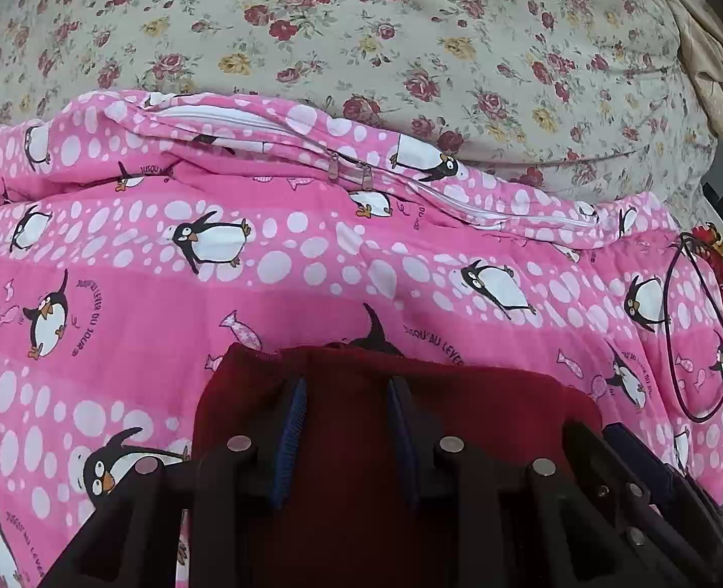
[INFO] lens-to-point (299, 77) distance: 17.9 centimetres.
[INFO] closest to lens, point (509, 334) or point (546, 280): Point (509, 334).
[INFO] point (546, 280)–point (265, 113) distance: 22.9 centimetres.
